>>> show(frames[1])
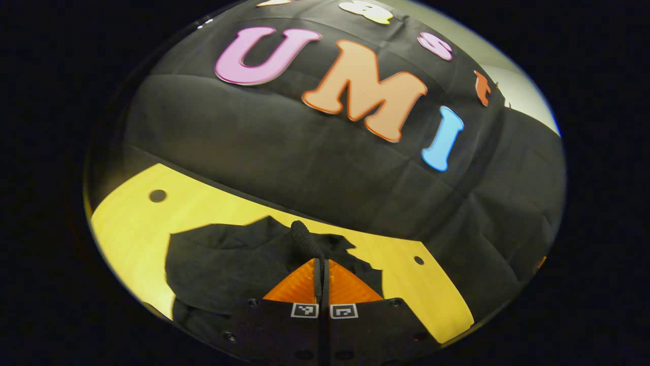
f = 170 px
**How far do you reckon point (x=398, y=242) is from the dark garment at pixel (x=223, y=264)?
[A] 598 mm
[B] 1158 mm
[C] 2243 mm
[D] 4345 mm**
A

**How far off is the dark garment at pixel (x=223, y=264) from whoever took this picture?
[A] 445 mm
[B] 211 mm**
B

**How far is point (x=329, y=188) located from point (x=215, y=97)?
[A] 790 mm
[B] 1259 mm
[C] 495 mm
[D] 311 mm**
C

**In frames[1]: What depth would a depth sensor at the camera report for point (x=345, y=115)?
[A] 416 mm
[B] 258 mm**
A

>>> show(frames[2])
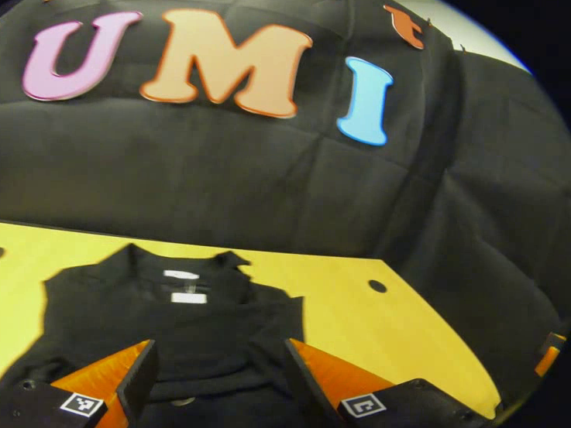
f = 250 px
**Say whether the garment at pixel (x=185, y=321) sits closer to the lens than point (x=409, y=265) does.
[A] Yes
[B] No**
A

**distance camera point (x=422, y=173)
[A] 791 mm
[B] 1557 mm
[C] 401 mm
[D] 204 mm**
A

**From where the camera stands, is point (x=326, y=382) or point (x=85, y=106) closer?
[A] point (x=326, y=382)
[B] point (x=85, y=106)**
A

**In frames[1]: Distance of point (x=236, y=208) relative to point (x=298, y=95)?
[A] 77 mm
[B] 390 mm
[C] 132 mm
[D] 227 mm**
B

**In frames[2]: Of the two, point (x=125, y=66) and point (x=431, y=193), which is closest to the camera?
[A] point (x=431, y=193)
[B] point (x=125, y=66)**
B

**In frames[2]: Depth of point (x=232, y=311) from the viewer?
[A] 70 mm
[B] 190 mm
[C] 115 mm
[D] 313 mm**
D

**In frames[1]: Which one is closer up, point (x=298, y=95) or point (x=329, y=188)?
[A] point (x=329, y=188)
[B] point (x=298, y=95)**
B

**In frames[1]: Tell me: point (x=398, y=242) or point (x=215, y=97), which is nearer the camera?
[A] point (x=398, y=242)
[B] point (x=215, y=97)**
B

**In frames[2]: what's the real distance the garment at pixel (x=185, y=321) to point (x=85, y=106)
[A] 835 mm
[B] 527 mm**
B

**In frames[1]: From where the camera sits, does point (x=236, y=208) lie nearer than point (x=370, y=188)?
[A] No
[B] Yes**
B

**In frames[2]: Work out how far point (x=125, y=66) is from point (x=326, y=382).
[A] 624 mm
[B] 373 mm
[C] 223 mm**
A

